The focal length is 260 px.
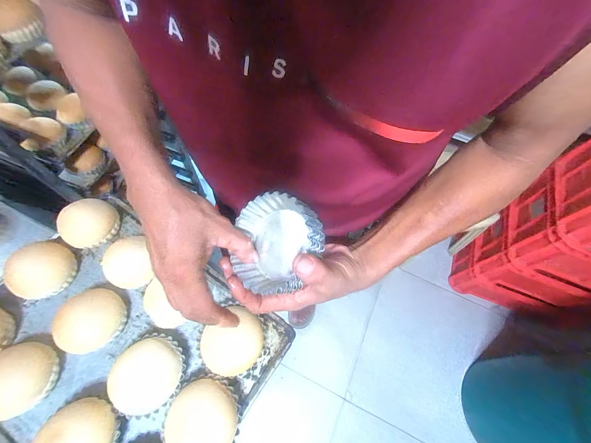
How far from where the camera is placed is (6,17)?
1.542ft

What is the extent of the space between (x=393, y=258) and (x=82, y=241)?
1.585 ft

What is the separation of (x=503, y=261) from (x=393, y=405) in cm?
70.0

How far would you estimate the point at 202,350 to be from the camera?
1.218ft

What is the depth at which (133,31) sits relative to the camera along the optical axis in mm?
184

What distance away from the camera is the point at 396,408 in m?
1.04

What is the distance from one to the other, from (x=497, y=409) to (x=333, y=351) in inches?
23.90

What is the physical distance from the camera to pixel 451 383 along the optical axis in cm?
108.3

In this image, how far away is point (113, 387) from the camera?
1.120ft

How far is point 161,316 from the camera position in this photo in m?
0.41

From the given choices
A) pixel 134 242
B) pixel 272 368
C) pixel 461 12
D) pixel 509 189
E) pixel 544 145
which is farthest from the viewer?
pixel 134 242

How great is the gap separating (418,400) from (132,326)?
1151 millimetres

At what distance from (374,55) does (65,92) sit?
838 mm

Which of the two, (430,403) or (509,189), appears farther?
(430,403)

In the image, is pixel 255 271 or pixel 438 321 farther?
pixel 438 321

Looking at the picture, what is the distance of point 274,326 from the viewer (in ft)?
1.35

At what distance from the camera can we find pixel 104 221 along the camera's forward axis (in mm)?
451

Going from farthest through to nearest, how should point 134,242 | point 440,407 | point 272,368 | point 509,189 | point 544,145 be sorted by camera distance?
point 440,407 → point 134,242 → point 272,368 → point 509,189 → point 544,145

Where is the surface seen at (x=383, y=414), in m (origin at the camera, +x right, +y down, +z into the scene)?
(0.343, 0.753, 1.016)

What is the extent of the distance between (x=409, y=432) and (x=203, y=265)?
1.21m

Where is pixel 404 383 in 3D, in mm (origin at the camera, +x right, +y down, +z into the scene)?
(451, 671, 1079)

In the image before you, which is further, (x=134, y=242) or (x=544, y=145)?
(x=134, y=242)

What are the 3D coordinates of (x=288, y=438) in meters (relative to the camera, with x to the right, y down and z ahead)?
(-0.029, 0.889, 1.068)
